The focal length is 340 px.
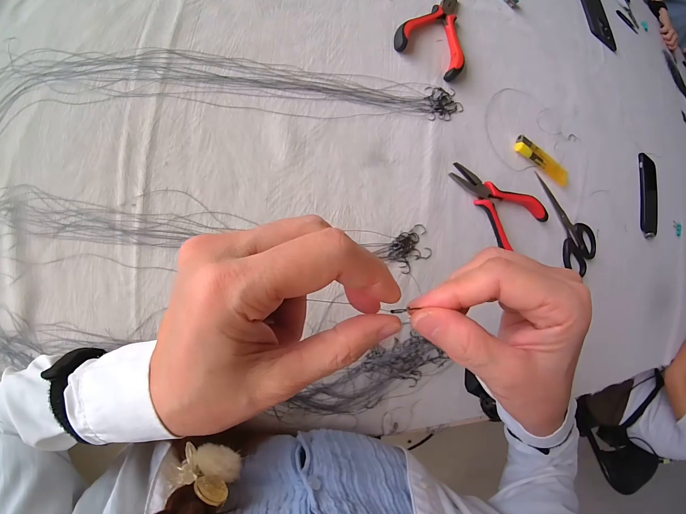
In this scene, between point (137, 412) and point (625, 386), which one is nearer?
point (137, 412)

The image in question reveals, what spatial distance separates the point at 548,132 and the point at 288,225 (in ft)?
1.137

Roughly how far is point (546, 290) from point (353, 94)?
215 millimetres

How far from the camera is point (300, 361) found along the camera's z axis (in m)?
0.122

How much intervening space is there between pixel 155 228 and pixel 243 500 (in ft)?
0.653

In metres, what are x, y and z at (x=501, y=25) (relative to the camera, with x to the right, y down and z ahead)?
(0.188, -0.275, 0.295)

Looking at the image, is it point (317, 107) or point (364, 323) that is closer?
point (364, 323)

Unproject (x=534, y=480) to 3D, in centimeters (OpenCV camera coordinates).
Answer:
(18.2, 20.4, 22.4)

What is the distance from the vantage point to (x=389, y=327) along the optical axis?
0.430ft

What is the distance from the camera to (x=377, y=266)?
4.75 inches

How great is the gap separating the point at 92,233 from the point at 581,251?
0.497m

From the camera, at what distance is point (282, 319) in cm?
14.6

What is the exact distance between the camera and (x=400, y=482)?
0.195 metres

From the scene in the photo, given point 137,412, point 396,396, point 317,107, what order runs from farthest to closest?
point 396,396 > point 317,107 > point 137,412

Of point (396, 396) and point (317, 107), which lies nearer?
point (317, 107)

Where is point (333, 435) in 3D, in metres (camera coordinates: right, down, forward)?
(-0.007, 0.140, 0.239)

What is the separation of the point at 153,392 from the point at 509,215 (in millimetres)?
323

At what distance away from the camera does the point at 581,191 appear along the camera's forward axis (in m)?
0.335

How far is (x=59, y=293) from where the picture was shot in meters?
0.205

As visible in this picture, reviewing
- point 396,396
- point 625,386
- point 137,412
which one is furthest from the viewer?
point 625,386

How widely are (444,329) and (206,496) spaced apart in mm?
149

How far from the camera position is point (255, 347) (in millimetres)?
114

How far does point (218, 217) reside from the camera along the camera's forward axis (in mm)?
236
